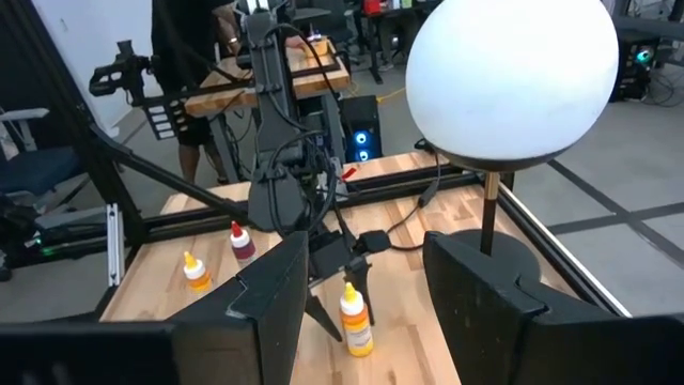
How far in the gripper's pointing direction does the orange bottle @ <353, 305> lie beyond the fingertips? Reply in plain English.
Around 23.9 centimetres forward.
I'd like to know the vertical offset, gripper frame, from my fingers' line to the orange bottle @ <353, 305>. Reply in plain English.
About 21.5 centimetres down.
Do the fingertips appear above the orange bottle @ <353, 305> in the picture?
Yes.
